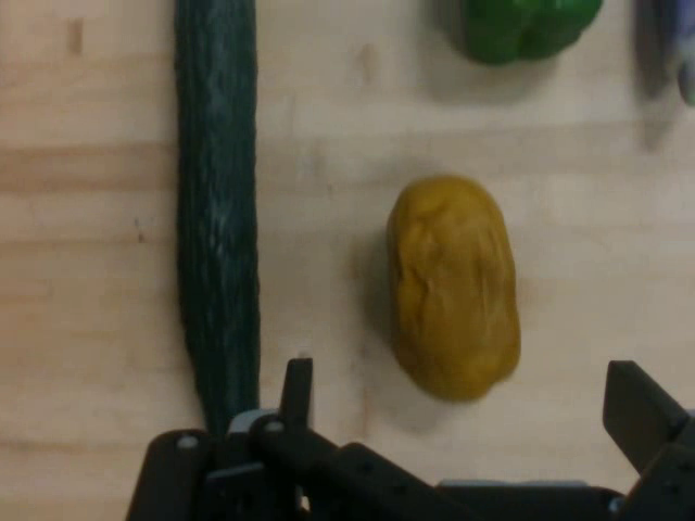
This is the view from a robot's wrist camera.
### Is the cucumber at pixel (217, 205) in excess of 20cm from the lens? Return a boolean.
true

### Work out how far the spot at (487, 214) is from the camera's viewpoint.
26.5cm

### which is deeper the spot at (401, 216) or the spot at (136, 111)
the spot at (136, 111)

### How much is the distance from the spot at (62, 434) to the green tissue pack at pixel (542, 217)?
can't see any green tissue pack

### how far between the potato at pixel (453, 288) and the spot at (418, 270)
1.5cm

